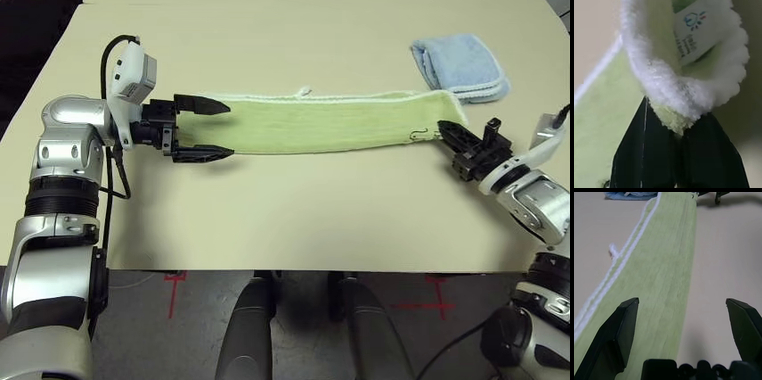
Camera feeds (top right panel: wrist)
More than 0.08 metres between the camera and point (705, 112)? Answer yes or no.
Yes
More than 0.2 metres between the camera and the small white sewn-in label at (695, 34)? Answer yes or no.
No
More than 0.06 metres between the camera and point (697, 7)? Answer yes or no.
Yes
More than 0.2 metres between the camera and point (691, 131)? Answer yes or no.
No
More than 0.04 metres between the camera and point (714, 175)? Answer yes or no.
Yes
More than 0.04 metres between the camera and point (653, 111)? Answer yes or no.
Yes
